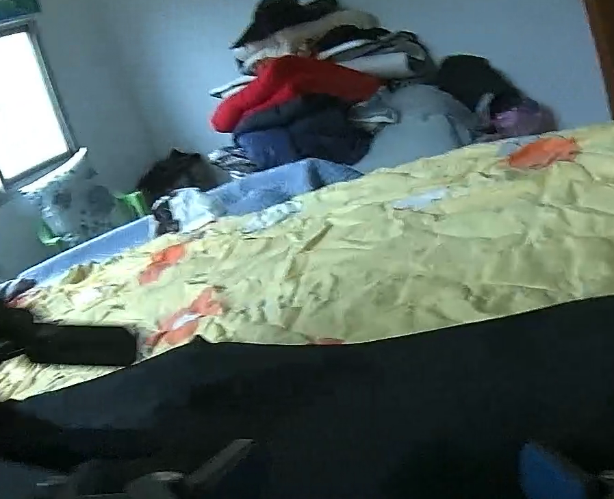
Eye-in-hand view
the surface at (90,99) z-depth = 2.93 metres
the surface at (330,159) z-depth = 1.94 metres
the surface at (598,200) z-depth = 0.35 metres
the surface at (434,107) z-depth = 1.98 metres
the surface at (225,204) z-depth = 1.17 metres
the surface at (289,434) z-depth = 0.22 metres
estimated depth of the surface at (134,208) = 2.53 metres
